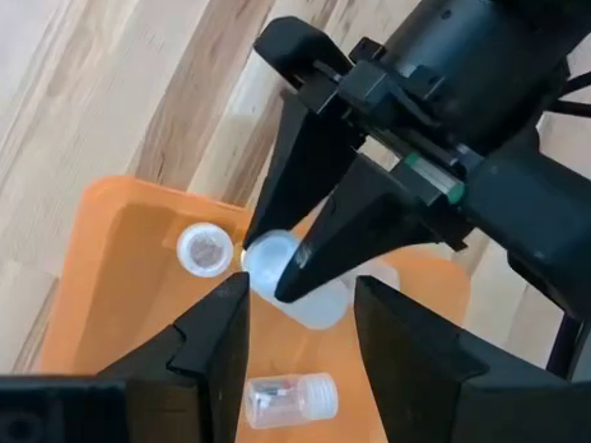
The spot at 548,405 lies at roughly 44 mm from the camera.
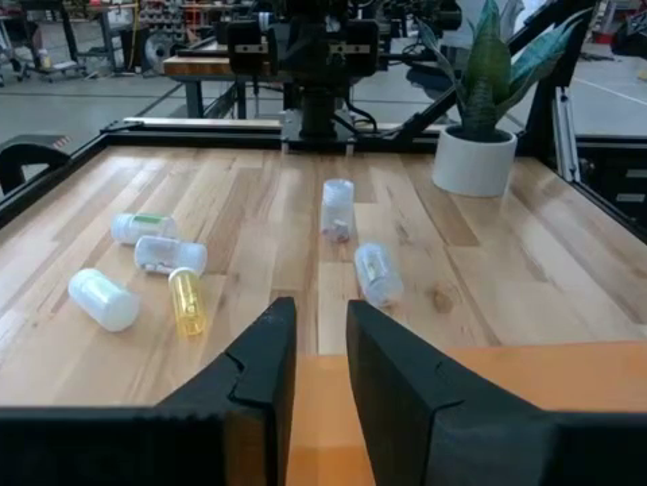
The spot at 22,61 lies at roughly 5108 mm from the camera.
